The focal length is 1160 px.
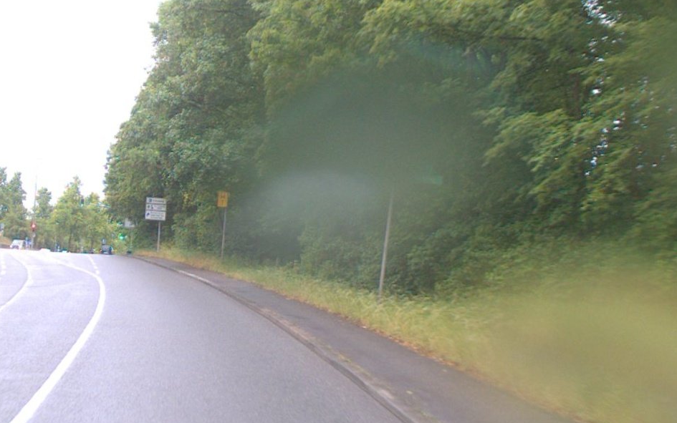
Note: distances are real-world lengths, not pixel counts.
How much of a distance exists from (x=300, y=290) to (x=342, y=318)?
6897mm

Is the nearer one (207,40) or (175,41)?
(207,40)

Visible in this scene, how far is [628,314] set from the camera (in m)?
17.5

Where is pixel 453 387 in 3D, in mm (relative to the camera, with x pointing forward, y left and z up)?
(11669, -1142, -1676)

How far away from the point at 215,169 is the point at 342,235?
60.1 feet

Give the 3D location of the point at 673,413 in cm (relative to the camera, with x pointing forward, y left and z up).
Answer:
(826, -232, -134)

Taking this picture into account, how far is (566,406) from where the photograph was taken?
10.3 meters

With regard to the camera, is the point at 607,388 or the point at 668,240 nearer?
the point at 607,388

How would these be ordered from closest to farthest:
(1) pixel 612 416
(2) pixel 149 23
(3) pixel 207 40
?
(1) pixel 612 416, (3) pixel 207 40, (2) pixel 149 23

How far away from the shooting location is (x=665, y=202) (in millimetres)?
19020

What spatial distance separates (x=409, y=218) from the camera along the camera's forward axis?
2559 cm

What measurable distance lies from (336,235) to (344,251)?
249 centimetres

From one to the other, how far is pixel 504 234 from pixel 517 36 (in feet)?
16.0

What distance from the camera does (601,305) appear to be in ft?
59.6

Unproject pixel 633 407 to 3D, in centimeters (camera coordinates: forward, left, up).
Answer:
(906, -225, -143)

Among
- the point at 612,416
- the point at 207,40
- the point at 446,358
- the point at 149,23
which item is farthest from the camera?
the point at 149,23

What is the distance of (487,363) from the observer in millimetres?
12822

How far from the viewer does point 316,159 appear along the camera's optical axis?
2744cm

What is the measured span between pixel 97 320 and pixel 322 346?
20.7 feet

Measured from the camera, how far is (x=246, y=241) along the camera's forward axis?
51288 mm

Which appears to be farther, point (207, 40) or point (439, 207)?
point (207, 40)

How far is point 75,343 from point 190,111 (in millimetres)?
34215

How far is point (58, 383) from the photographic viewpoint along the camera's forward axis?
1178cm
